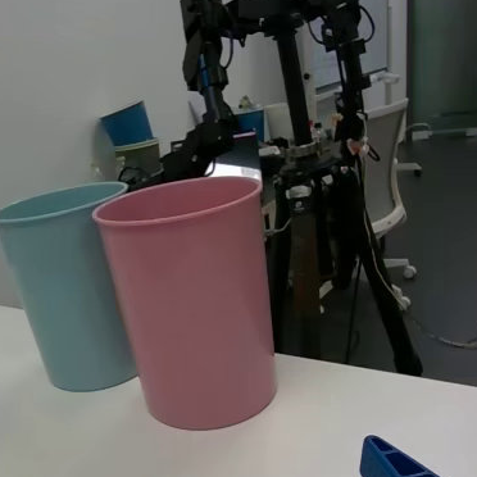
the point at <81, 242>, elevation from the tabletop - 18.1 centimeters.
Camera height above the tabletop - 32.0 centimeters.
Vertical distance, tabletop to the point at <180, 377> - 6.2 centimeters.
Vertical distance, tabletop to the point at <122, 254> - 18.8 centimeters.
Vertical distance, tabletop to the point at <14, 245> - 19.1 centimeters.
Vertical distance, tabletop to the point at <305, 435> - 0.0 centimeters.
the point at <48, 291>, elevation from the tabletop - 13.4 centimeters.
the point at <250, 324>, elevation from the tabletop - 10.1 centimeters.
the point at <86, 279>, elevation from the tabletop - 14.0 centimeters.
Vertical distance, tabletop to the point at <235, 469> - 0.0 centimeters.
